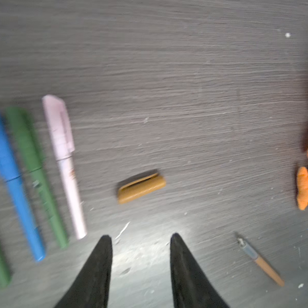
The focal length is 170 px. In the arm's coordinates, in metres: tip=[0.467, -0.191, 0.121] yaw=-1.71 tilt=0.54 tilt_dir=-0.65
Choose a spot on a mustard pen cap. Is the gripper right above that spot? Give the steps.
Mustard pen cap: pixel (141, 188)
Spot straight below the gripper: (111, 195)
Gap right in the image ≈ 0.033 m
Gap up in the image ≈ 0.009 m
Image right, in the arm's axes = (cos(yaw), sin(yaw)) = (cos(-1.71), sin(-1.71)) = (-0.139, -0.990)
Image up, in the arm's axes = (-sin(yaw), cos(yaw)) = (0.990, -0.139)
Move = gap right × image right + gap up × image up = 0.033 × (-0.139, -0.990) + 0.009 × (0.990, -0.139) = (0.004, -0.034) m
New position = tip + move = (0.467, -0.191) + (0.004, -0.034) = (0.471, -0.225) m
Length of the move = √(0.004² + (-0.034)²) = 0.034 m
Lined up (within 0.02 m)? 0.034 ≥ 0.02, so no
